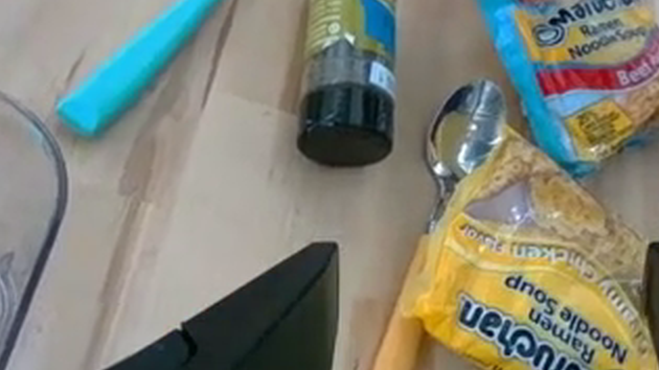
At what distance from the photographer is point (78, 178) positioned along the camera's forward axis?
29.4 centimetres

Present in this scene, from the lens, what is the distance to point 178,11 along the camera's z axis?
0.325 meters

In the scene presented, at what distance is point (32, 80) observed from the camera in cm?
30.2

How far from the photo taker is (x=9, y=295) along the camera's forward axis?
0.270 metres

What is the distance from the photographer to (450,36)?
396mm

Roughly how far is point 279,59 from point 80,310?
0.488ft

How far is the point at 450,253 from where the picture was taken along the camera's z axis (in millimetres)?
309

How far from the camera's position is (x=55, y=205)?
28.2 centimetres

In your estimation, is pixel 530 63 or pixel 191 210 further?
pixel 530 63

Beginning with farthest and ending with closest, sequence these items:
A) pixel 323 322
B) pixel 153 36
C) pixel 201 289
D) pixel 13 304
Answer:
1. pixel 153 36
2. pixel 201 289
3. pixel 13 304
4. pixel 323 322

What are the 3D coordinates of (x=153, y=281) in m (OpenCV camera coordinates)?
(-0.069, 0.038, 0.289)

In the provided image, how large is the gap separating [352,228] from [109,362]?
11.7 cm

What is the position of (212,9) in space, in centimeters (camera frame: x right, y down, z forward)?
(-5.6, -8.6, 33.9)

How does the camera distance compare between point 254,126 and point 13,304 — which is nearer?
point 13,304

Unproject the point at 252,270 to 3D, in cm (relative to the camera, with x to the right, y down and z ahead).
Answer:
(-3.2, 3.7, 30.4)

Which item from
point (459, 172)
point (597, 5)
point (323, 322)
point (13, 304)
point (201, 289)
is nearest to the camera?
point (323, 322)

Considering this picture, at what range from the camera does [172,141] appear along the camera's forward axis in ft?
1.027

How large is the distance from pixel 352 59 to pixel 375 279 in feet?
0.337

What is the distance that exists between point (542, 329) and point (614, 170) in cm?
14.8

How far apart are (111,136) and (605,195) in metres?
0.273

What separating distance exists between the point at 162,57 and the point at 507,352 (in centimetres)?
20.2

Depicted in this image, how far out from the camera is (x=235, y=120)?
327 millimetres
